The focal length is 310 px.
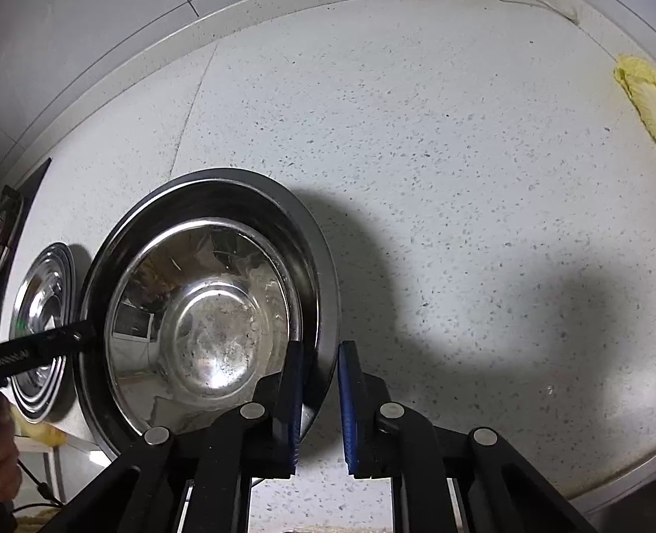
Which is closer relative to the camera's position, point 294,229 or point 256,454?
point 256,454

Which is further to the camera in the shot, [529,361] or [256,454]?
[529,361]

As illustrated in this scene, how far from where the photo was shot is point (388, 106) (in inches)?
8.26

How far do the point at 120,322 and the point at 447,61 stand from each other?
12.56 inches

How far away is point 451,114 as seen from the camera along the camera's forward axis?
193mm

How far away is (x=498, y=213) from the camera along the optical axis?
163 millimetres

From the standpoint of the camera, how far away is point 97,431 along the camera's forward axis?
11.9cm

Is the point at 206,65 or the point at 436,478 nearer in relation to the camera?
the point at 436,478

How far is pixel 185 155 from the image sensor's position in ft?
0.84

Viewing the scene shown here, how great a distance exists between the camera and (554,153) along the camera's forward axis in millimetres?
163

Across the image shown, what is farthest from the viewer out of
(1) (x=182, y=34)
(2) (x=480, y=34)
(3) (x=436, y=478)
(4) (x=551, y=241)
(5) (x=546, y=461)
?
(1) (x=182, y=34)

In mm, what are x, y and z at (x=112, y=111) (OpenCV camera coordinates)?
(-351, -259, 371)

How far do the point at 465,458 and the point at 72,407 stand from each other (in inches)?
12.58

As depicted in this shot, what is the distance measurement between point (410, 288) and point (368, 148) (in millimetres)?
101

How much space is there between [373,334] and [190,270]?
11.0 centimetres

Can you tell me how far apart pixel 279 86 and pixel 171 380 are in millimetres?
258

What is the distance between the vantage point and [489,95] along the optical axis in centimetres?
19.0

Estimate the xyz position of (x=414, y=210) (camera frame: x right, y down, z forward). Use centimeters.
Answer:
(5.2, -3.3, 17.8)

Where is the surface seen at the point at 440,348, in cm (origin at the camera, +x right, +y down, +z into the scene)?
(5.9, 4.2, 15.0)

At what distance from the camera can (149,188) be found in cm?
25.8

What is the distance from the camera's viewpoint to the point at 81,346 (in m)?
0.13

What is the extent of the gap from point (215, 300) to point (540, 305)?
184 mm

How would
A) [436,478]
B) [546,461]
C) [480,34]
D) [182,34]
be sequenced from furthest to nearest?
[182,34] → [480,34] → [546,461] → [436,478]
